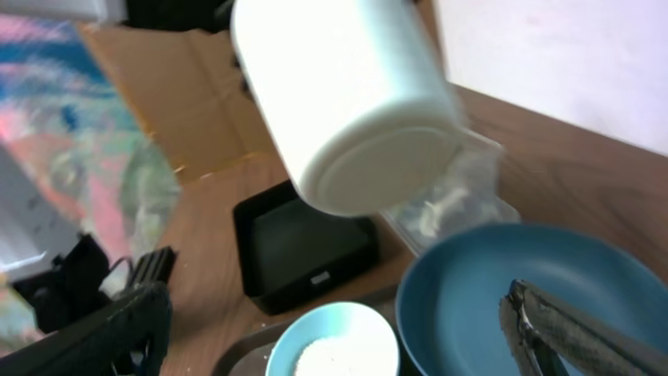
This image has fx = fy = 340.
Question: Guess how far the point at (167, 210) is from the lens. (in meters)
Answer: 1.014 m

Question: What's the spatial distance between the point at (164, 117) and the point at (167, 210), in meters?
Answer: 0.288 m

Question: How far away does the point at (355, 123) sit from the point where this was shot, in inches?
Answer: 5.4 in

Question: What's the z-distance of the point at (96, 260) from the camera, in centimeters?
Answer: 42.5 cm

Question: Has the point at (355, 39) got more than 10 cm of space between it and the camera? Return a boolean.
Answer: true

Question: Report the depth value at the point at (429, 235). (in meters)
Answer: 0.441 m

